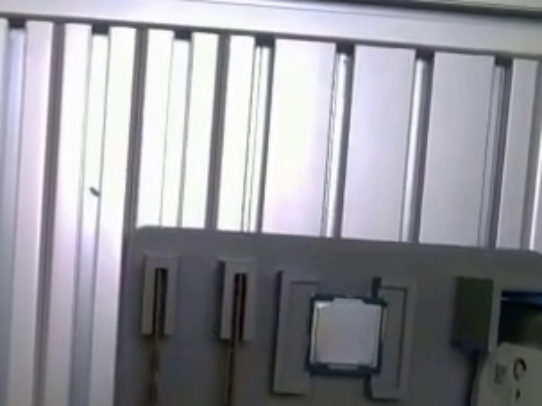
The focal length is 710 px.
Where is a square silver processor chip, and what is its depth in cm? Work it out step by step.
Position in the image: (346, 321)
Edges: (343, 372), (348, 297)
Size in the image = sqrt((348 - 343)**2 + (372 - 297)**2) = 75 px
Real size ~ 3.6 cm
Distance = focal length * real size / size in the image = 710 * 3.6 / 75 = 34.1 cm
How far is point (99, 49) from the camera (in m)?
0.340
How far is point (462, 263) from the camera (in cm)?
34.3
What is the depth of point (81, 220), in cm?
34.5
